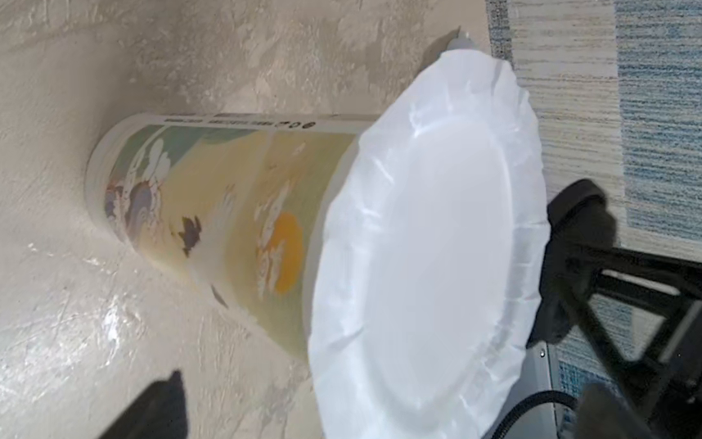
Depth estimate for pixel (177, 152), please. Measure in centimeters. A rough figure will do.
Around 21 centimeters.
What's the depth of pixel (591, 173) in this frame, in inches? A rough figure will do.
Around 22 inches.
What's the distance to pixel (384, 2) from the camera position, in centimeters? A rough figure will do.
Around 38 centimeters.
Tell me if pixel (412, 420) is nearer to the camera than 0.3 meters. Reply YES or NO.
YES.
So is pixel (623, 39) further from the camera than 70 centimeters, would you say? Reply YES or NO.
NO.
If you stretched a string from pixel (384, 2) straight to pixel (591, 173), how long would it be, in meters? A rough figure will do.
Around 0.32 meters.
